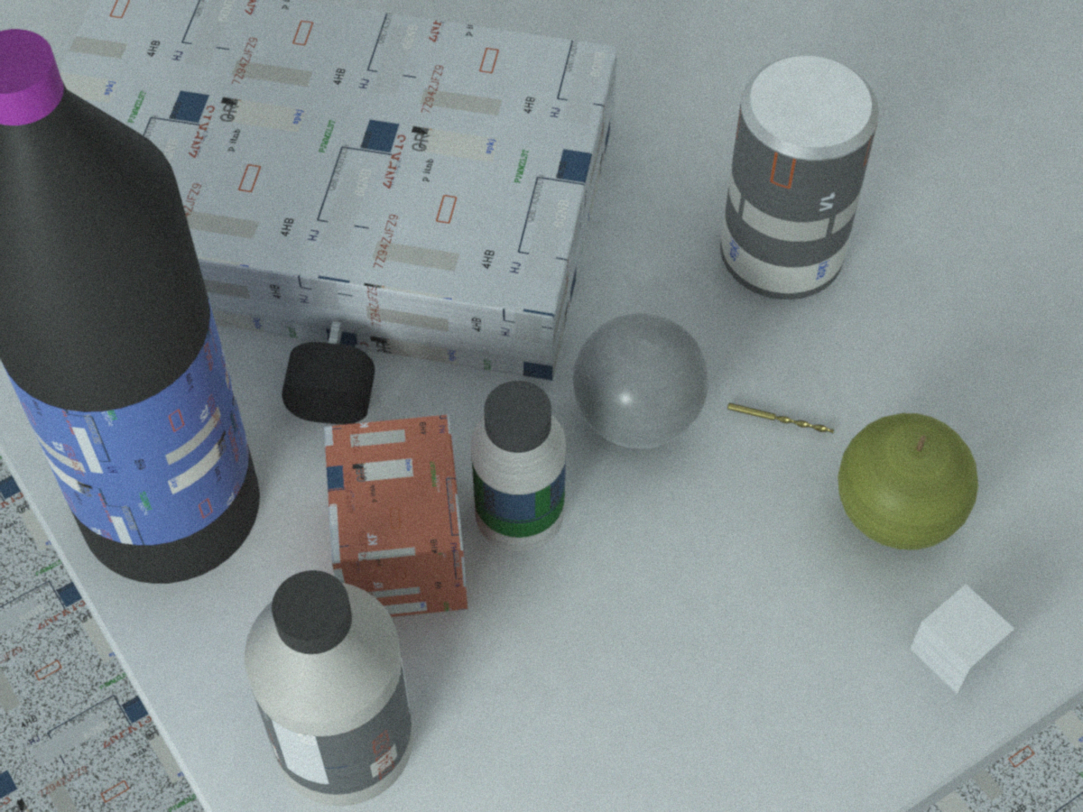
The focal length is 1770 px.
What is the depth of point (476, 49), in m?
0.95
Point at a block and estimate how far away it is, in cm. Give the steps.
Position in the image: (961, 638)
Opposite edges: (931, 669), (990, 607)
Apparent size = √((990 − 931)² + (669 − 607)²) = 86 px
Actual size ≈ 4.0 cm
Depth = focal length × actual size ÷ apparent size = 1770 × 4.0 ÷ 86 = 82.3 cm
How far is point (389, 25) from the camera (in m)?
0.96
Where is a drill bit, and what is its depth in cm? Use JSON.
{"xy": [774, 417], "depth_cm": 88.9}
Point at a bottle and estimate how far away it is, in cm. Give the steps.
Position in the image: (518, 468)
Opposite edges: (472, 466), (565, 466)
Apparent size = 565 − 472 = 93 px
Actual size ≈ 4.2 cm
Depth = focal length × actual size ÷ apparent size = 1770 × 4.2 ÷ 93 = 79.9 cm
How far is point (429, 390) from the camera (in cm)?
90.1
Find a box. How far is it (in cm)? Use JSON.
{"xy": [366, 167], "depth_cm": 90.6}
